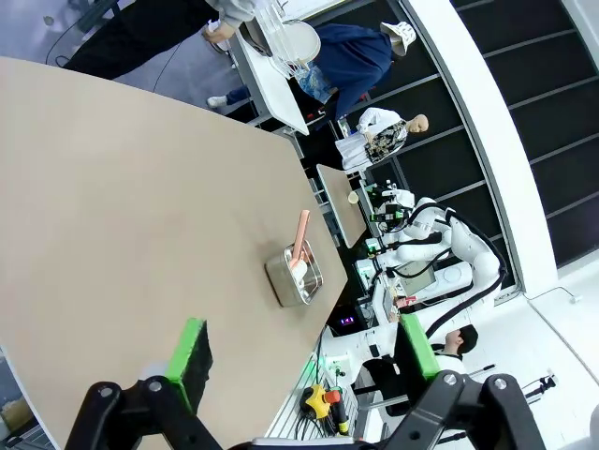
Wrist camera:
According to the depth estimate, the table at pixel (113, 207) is 0.4 m from the camera.
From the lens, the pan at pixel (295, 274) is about 0.7 m away.
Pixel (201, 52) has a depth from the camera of 2.8 m.
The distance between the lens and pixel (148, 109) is 0.5 m.
